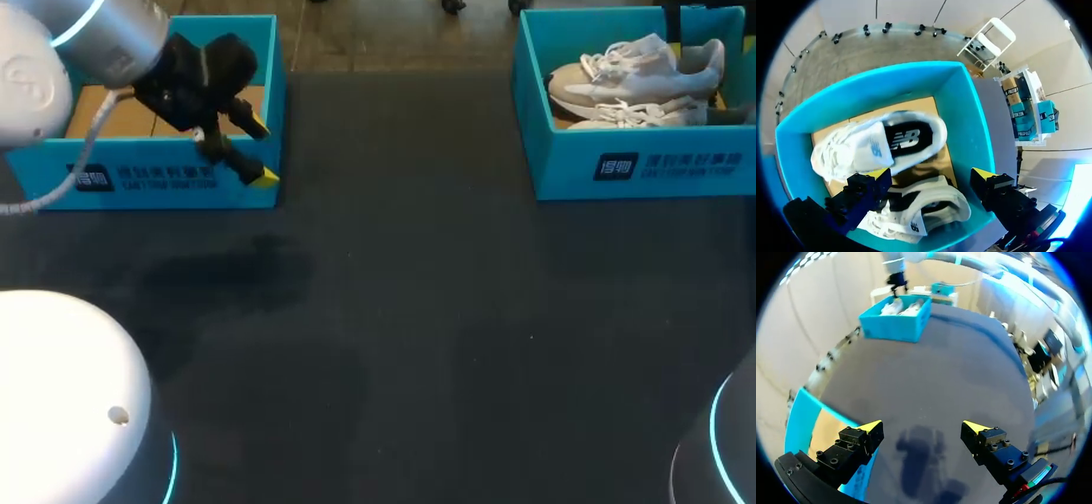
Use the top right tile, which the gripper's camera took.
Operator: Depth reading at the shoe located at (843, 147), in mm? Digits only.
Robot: 112
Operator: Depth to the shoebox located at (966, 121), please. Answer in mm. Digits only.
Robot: 174
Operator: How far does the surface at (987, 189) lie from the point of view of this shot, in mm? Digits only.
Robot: 69
